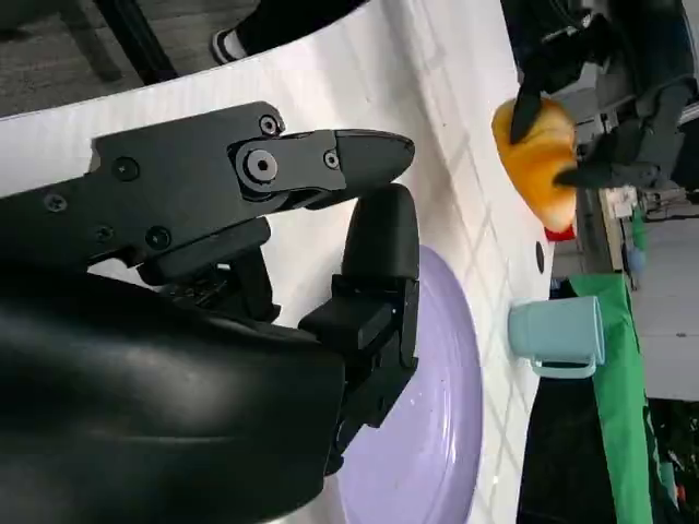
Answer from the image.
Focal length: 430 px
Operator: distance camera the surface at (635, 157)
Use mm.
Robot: 286
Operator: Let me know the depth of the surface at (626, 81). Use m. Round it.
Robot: 0.28
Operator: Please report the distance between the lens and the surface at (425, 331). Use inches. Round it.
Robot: 14
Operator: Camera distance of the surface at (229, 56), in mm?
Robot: 1033
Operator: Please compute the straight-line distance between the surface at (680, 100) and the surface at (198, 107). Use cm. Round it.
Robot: 29
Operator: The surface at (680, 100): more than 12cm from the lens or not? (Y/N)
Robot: Y
